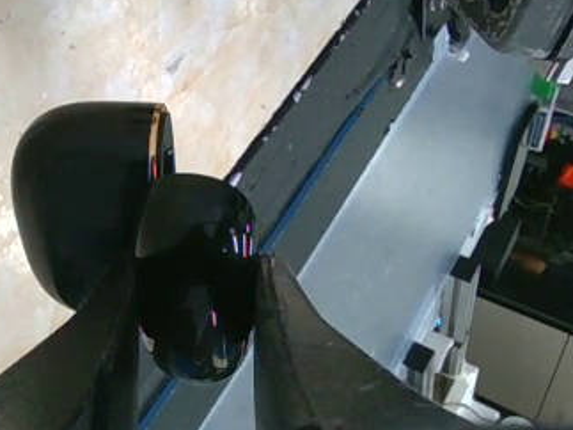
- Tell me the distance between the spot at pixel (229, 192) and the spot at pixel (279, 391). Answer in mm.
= 40
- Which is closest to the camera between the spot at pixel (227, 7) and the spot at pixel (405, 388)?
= spot at pixel (405, 388)
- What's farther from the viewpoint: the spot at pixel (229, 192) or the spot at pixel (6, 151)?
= spot at pixel (6, 151)
